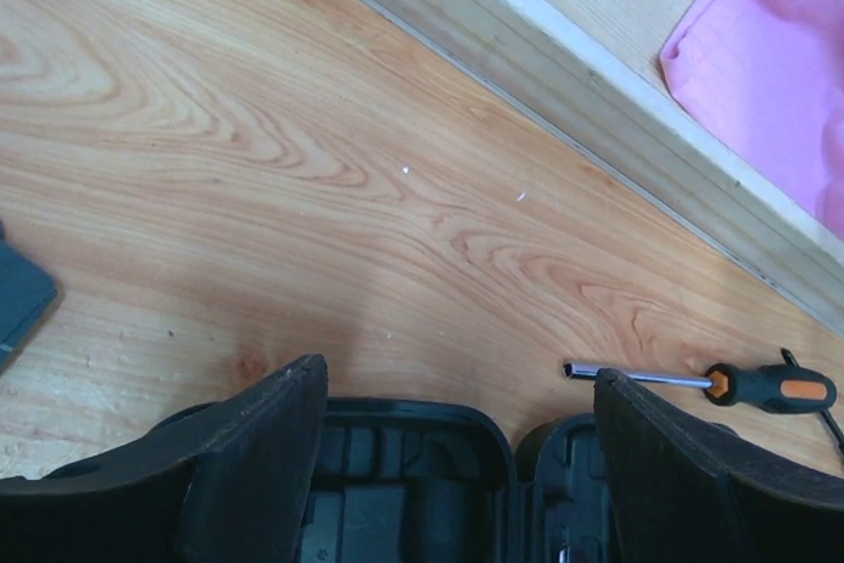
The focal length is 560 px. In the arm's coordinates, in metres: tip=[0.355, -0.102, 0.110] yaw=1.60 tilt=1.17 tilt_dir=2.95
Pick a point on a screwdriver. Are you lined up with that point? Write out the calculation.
Screwdriver: pixel (778, 388)
Spot straight below the gripper: (377, 393)
Error right in the image: about 0.246 m
Error up in the image: about 0.019 m
Image right, in the arm's axes = (cos(yaw), sin(yaw)) = (cos(1.60), sin(1.60)) = (-0.029, 1.000)
Image up, in the arm's axes = (-sin(yaw), cos(yaw)) = (-1.000, -0.029)
Move = error right * image right + error up * image up = 0.246 * (-0.029, 1.000) + 0.019 * (-1.000, -0.029) = (-0.026, 0.245) m
New position = tip + move = (0.355, -0.102) + (-0.026, 0.245) = (0.329, 0.143) m
Length of the move = sqrt((-0.026)^2 + 0.245^2) = 0.246 m
Lined up (within 0.02 m)? 0.246 >= 0.02, so no
